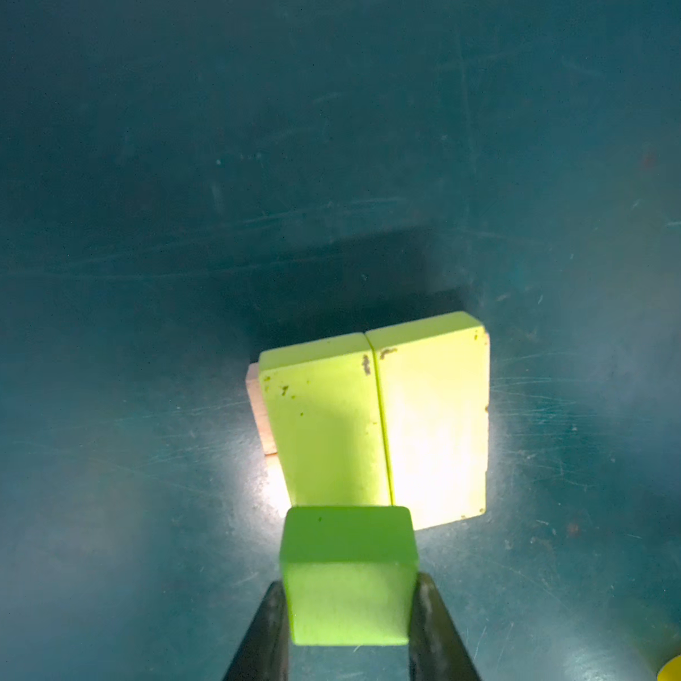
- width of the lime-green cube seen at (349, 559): 3.0 cm.
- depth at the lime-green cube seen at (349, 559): 8.5 cm.
